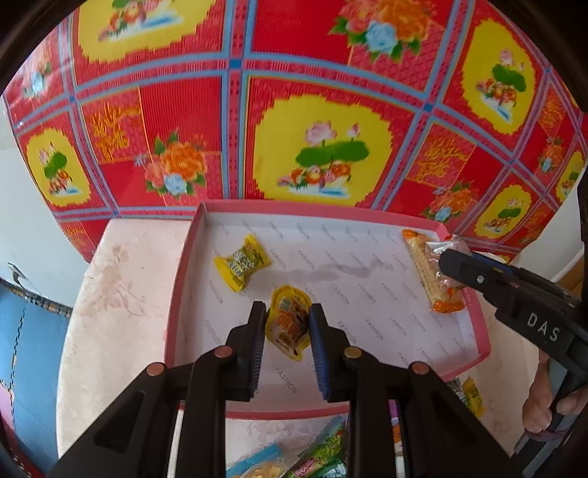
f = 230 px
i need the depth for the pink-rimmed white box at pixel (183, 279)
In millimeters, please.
Estimated at 158 mm.
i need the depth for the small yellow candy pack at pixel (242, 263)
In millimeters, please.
Estimated at 176 mm.
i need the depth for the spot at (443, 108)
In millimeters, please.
Estimated at 123 mm.
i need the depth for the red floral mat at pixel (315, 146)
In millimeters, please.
Estimated at 166 mm.
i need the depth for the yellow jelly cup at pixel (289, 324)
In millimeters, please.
Estimated at 108 mm.
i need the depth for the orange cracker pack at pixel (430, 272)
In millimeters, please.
Estimated at 197 mm.
